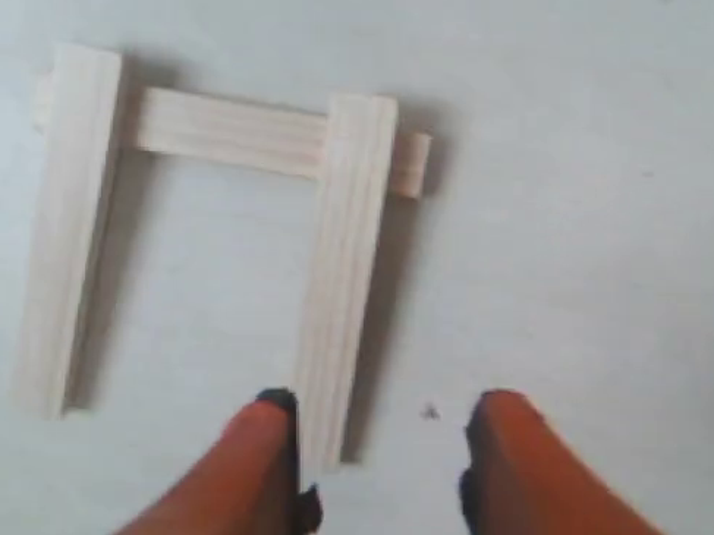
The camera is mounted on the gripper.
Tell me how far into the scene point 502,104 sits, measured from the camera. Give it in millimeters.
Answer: 187
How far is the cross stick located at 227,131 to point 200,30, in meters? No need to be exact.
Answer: 0.03
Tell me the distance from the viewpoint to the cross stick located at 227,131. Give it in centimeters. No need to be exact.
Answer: 19
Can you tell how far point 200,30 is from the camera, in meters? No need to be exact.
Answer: 0.19
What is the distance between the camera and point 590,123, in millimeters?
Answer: 185
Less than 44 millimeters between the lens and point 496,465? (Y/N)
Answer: N
